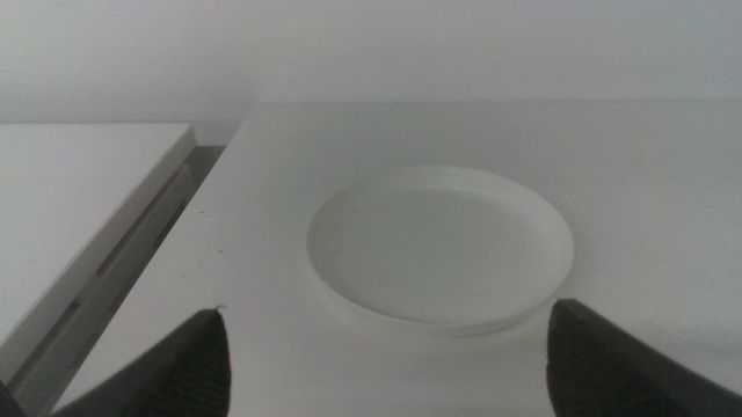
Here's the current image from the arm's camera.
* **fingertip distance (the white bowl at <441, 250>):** 267 mm
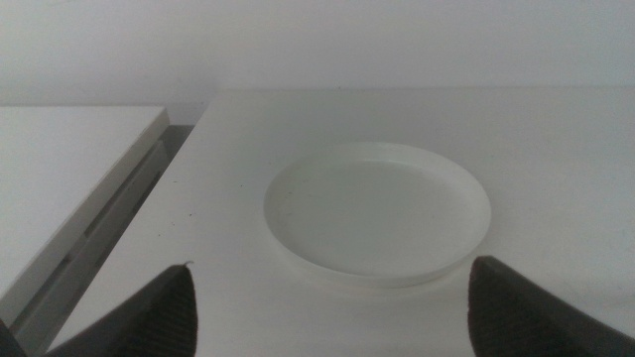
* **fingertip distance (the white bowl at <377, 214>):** 268 mm
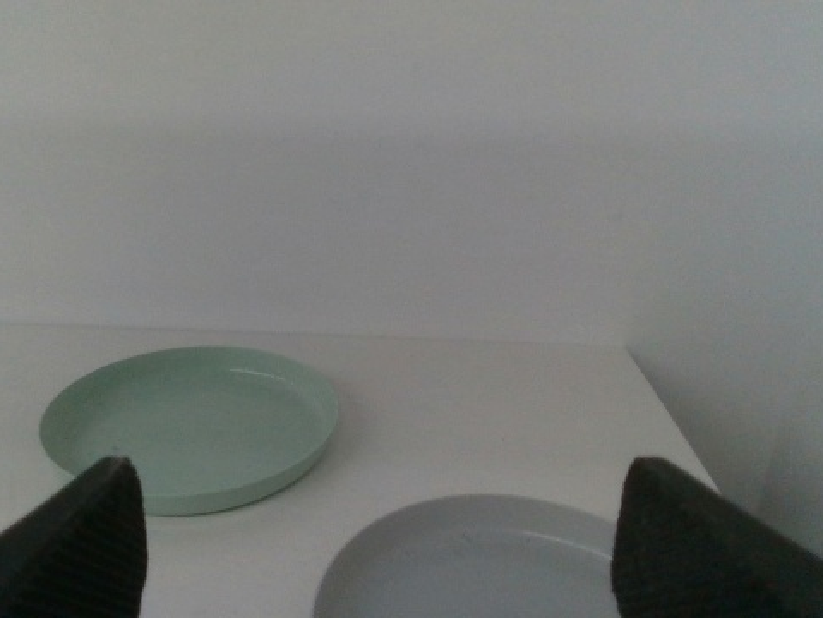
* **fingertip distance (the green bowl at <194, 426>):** 427 mm
